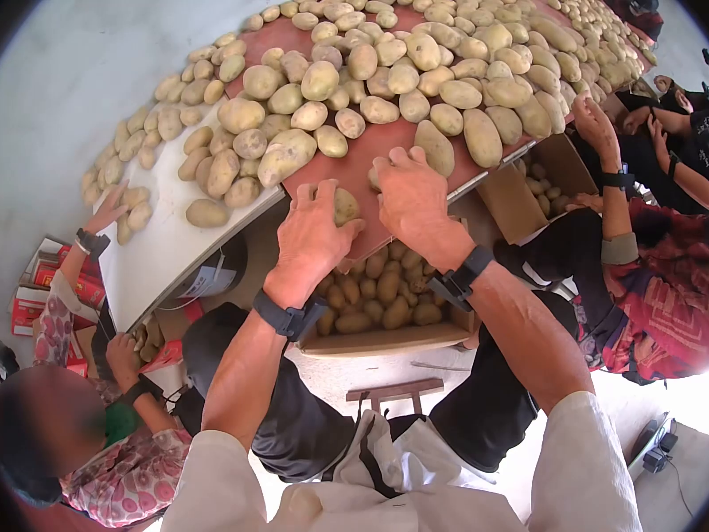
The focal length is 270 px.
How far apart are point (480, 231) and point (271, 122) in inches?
26.96

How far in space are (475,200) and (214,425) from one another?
2.859 ft

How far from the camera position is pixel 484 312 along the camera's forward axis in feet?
0.89

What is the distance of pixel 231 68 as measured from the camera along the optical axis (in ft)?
1.54

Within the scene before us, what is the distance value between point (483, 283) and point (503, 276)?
0.03 m

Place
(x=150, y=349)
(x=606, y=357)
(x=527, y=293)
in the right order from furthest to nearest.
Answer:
(x=150, y=349)
(x=606, y=357)
(x=527, y=293)

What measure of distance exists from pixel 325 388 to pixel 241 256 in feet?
1.67

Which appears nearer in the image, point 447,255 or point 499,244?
point 447,255

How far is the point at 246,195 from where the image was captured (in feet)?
1.42

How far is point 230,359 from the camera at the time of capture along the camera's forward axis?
0.29m

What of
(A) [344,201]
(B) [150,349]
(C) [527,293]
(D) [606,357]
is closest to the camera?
(C) [527,293]

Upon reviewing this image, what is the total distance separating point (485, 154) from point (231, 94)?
0.57 m

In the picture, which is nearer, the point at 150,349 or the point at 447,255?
the point at 447,255

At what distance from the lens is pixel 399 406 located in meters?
0.78

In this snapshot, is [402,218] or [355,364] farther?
[355,364]

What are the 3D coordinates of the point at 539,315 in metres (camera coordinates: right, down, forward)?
(0.194, 0.051, 0.234)

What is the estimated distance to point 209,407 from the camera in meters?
0.27

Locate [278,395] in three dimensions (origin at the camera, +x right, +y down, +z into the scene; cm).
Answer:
(-11.7, 19.8, 37.2)

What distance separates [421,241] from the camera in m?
0.29

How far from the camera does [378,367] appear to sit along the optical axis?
0.80 m

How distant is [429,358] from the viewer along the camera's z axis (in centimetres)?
78.1

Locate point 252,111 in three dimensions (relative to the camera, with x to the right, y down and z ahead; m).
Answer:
(-0.170, -0.257, 0.378)

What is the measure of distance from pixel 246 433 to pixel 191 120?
0.63 meters
